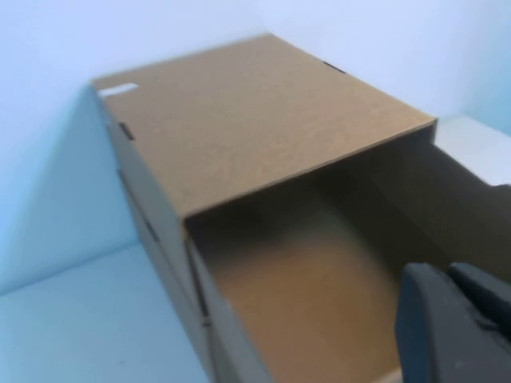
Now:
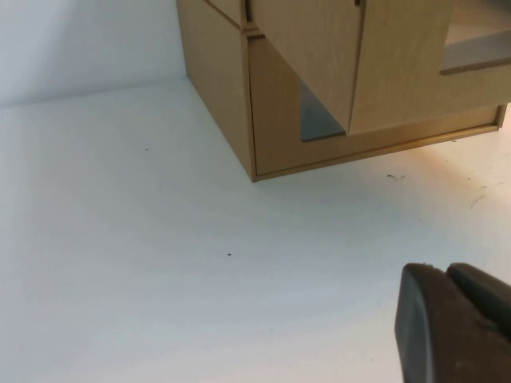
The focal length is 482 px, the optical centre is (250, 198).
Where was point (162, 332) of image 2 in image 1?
out of view
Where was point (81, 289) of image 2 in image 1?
out of view
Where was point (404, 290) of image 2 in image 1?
on the gripper
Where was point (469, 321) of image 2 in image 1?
on the gripper
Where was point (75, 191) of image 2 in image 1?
out of view
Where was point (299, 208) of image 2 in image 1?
out of view
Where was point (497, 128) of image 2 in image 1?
hidden
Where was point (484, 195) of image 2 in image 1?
out of view
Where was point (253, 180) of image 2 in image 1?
out of view
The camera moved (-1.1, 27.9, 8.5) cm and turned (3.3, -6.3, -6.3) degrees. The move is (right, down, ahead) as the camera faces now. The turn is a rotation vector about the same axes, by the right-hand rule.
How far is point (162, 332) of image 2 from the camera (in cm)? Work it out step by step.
Same point in image 1: out of view, so can't triangulate
Depth ≈ 30.6 cm
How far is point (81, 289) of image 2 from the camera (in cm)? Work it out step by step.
Same point in image 1: out of view, so can't triangulate
Depth ≈ 34.3 cm
